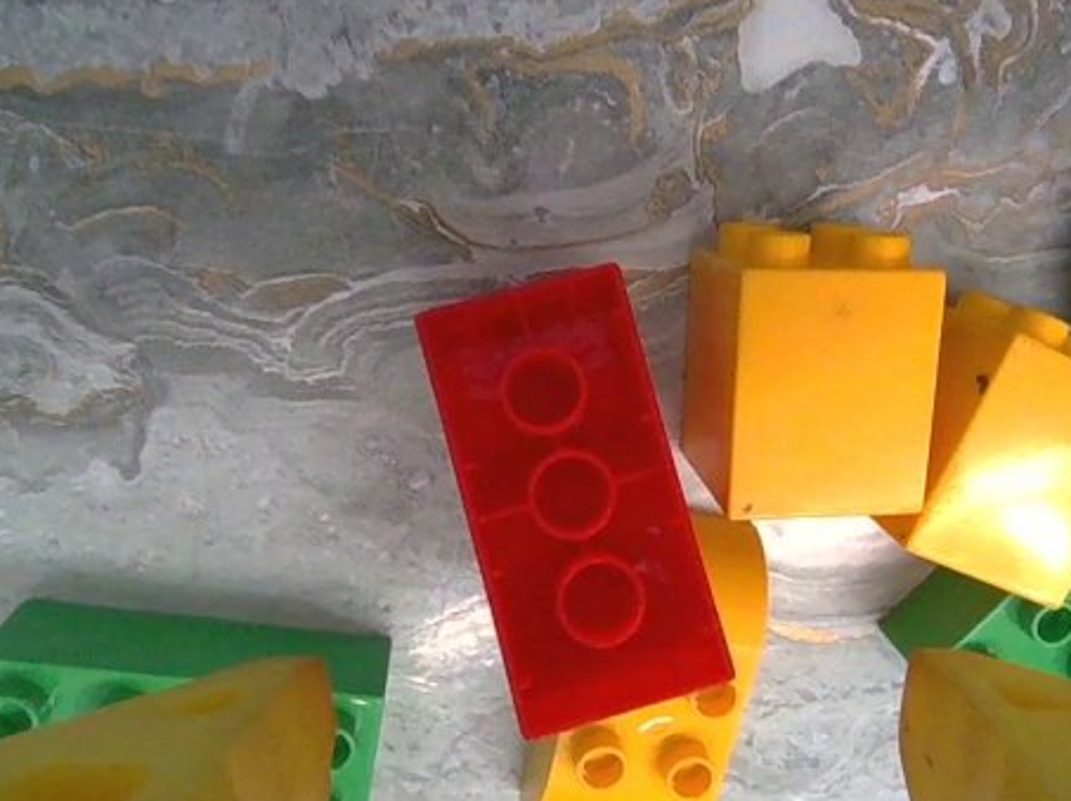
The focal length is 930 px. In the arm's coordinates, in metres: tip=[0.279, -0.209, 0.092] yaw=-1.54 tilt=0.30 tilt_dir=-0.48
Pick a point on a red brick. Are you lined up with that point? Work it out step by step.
Red brick: at (573, 499)
Spot straight below the gripper: (568, 544)
Error right in the picture ≈ 0.001 m
Error up in the picture ≈ 0.006 m
Picture right, in the arm's axes = (cos(yaw), sin(yaw)) = (cos(-1.54), sin(-1.54)) = (0.031, -1.000)
Picture up, in the arm's axes = (-sin(yaw), cos(yaw)) = (1.000, 0.031)
Move = error right * picture right + error up * picture up = 0.001 * (0.031, -1.000) + 0.006 * (1.000, 0.031) = (0.006, -0.001) m
Target = tip + move = (0.279, -0.209) + (0.006, -0.001) = (0.285, -0.210) m
Length of the move = sqrt(0.006^2 + (-0.001)^2) = 0.006 m
Lined up (within 0.02 m)? 0.006 < 0.02, so yes
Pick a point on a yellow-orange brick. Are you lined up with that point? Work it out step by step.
Yellow-orange brick: at (651, 747)
Spot straight below the gripper: (568, 544)
Error right in the picture ≈ 0.016 m
Error up in the picture ≈ -0.046 m
Picture right, in the arm's axes = (cos(yaw), sin(yaw)) = (cos(-1.54), sin(-1.54)) = (0.031, -1.000)
Picture up, in the arm's axes = (-sin(yaw), cos(yaw)) = (1.000, 0.031)
Move = error right * picture right + error up * picture up = 0.016 * (0.031, -1.000) + (-0.046) * (1.000, 0.031) = (-0.046, -0.017) m
Target = tip + move = (0.279, -0.209) + (-0.046, -0.017) = (0.233, -0.226) m
Length of the move = sqrt((-0.046)^2 + (-0.017)^2) = 0.049 m
Lined up (within 0.02 m)? 0.049 >= 0.02, so no
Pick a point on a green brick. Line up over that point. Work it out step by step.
Green brick: at (187, 646)
Spot straight below the gripper: (568, 544)
Error right in the picture ≈ -0.063 m
Error up in the picture ≈ -0.025 m
Picture right, in the arm's axes = (cos(yaw), sin(yaw)) = (cos(-1.54), sin(-1.54)) = (0.031, -1.000)
Picture up, in the arm's axes = (-sin(yaw), cos(yaw)) = (1.000, 0.031)
Move = error right * picture right + error up * picture up = -0.063 * (0.031, -1.000) + (-0.025) * (1.000, 0.031) = (-0.027, 0.062) m
Target = tip + move = (0.279, -0.209) + (-0.027, 0.062) = (0.252, -0.147) m
Length of the move = sqrt((-0.027)^2 + 0.062^2) = 0.068 m
Lined up to begin with (within 0.02 m)? 0.068 >= 0.02, so no
